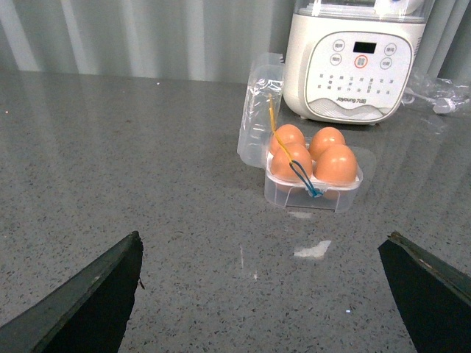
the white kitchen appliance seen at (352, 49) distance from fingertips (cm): 42.6
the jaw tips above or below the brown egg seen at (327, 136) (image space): below
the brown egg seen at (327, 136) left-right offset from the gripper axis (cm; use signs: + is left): -9.7
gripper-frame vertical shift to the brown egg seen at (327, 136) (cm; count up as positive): -5.3
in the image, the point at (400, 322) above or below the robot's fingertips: below
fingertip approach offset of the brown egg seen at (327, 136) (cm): 23.7
